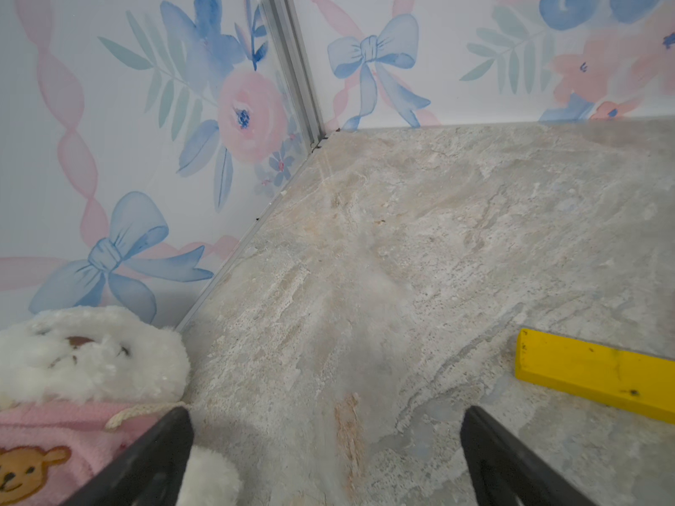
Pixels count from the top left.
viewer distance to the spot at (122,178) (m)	0.288
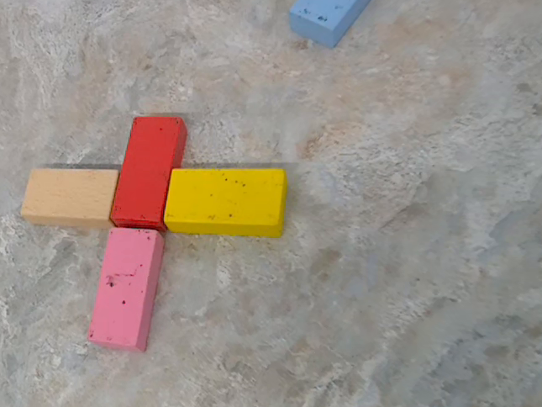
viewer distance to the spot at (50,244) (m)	0.321
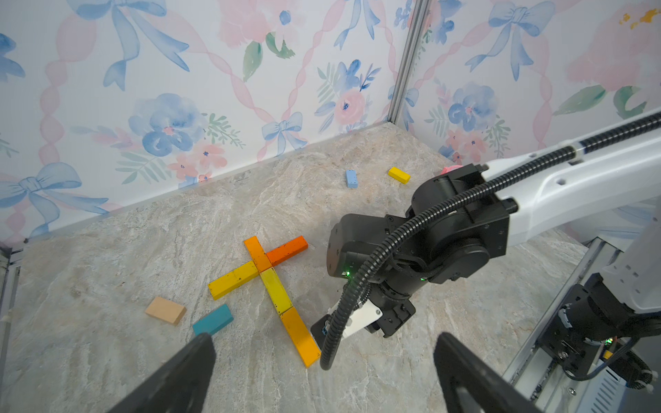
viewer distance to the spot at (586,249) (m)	0.576
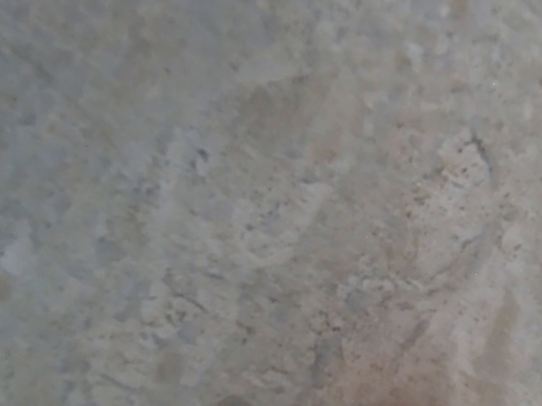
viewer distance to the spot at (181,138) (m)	0.095
